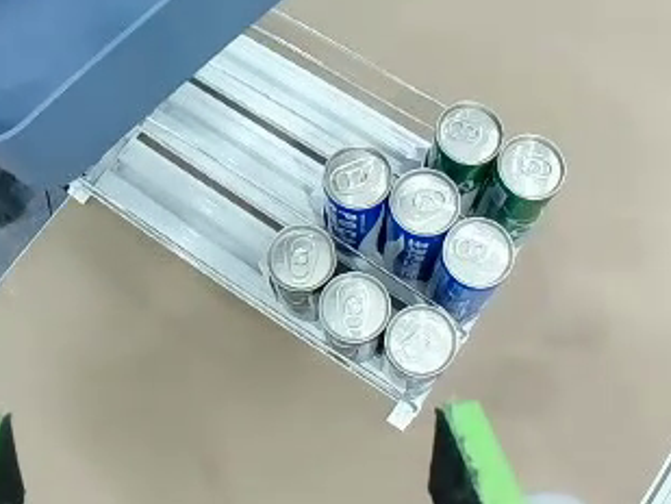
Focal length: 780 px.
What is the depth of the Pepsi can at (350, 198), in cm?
56.3
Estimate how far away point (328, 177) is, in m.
0.568
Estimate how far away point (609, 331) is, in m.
0.630
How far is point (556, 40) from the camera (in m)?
0.736
